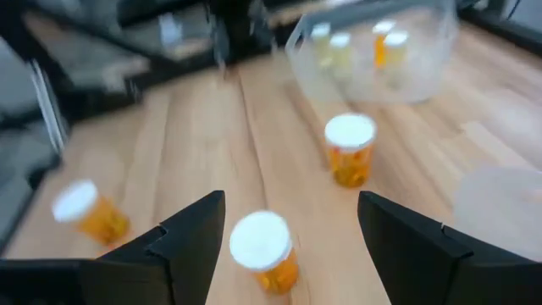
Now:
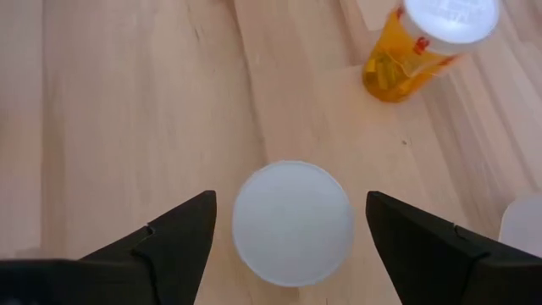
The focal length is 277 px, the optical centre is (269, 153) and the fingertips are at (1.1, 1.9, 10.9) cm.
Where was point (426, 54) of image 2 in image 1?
[342, 155]
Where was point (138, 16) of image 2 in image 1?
[206, 163]
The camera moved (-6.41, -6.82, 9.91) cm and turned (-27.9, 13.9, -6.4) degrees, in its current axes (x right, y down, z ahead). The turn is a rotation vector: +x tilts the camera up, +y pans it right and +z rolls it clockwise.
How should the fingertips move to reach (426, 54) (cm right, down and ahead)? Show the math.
In image 1: (342, 155)
Lens distortion: small
Corrected for the turn = (342, 155) rotated by (27.9, -13.9, 6.4) degrees = (284, 17)
Shift in x = 284 - 426 = -142 px
Pixels from centre = 284 - 269 = 15 px
Depth = (focal length * move right - pixels from centre * move ahead) / shift = (277 * (-6.41) - 15 * 9.91) / (-142) = (-1775.57 - 148.65) / (-142) = -1924.22 / (-142) = 13.6 cm
Right of the camera = (x - centre x) * depth / focal length = (426 - 269) * 13.6 / 277 = 7.7 cm
Down from the camera = (y - centre y) * depth / focal length = (54 - 153) * 13.6 / 277 = -4.9 cm
Offset = (right, down, depth) - fingertips = (7.7, -4.9, 13.6) - (1.1, 1.9, 10.9) = (6.6, -6.8, 2.7) cm
Between the fingers? no
